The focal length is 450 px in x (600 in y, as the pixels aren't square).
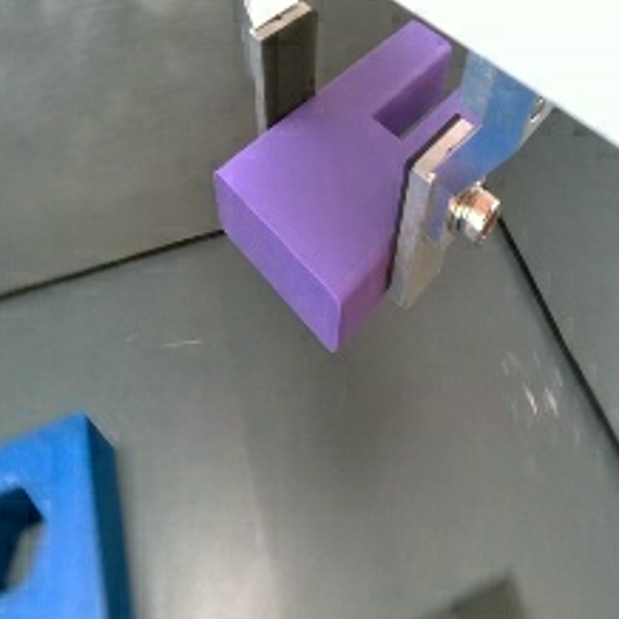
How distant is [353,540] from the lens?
0.283 meters

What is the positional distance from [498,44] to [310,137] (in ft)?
0.299

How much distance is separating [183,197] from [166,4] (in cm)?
10.7

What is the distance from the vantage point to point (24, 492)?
24.9 cm

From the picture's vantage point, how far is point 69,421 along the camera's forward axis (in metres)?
0.258

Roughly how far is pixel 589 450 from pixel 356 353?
171 millimetres

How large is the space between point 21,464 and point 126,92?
0.675 feet

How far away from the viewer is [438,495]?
0.968 feet

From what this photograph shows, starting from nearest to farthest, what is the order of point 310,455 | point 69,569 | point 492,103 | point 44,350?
point 492,103, point 69,569, point 310,455, point 44,350

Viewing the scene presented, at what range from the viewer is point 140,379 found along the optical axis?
12.72 inches

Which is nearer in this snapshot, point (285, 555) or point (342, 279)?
point (342, 279)

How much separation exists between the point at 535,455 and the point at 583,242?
12.9 cm

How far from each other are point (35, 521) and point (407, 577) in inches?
9.12

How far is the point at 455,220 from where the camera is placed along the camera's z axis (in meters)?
0.113

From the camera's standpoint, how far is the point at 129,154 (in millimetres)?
341

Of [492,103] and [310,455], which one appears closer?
[492,103]

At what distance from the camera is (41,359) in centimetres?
32.7

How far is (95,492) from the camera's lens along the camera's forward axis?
0.814 feet

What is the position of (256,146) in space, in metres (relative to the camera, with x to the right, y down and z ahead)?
(-0.018, -0.042, 0.150)

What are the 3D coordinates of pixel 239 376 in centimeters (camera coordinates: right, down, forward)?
(-5.1, 3.6, 32.6)

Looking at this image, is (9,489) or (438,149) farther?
(9,489)

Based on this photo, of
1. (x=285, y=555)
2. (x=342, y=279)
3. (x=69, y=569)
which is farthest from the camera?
(x=285, y=555)

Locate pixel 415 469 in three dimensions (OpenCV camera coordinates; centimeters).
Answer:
(7.2, 8.2, 30.1)
